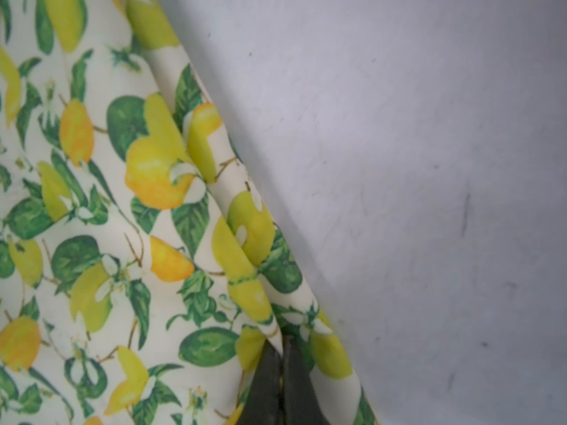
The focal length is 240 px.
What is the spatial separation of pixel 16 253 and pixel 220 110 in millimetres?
120

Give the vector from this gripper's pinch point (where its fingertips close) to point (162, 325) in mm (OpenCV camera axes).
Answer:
(-48, -6, 3)

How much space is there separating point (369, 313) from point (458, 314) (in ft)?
0.102

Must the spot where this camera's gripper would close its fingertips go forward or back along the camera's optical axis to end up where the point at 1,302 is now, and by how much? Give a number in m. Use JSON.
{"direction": "forward", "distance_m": 0.025}

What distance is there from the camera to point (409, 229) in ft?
0.292

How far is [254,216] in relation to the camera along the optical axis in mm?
89

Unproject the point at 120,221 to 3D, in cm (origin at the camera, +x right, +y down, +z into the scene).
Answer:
(-6.5, 0.3, 9.5)

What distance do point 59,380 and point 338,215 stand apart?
152 millimetres

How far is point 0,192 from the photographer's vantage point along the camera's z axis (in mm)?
114

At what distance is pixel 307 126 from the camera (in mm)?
92

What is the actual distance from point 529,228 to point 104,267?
0.164 meters

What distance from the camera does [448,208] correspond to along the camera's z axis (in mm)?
86

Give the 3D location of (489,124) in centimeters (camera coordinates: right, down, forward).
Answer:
(7.0, -2.8, 8.1)

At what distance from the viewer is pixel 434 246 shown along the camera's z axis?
0.088 m

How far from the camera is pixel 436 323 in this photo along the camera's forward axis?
0.296 ft

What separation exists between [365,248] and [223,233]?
5.5cm

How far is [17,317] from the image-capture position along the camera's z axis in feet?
0.382

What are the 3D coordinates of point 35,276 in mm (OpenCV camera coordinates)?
(-118, 29, 111)

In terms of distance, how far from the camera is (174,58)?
0.277 feet

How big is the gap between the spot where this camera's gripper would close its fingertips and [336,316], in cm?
2.6

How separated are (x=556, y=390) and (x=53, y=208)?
8.32 inches

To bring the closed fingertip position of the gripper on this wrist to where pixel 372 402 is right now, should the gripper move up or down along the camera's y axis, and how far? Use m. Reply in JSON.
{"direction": "down", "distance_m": 0.023}
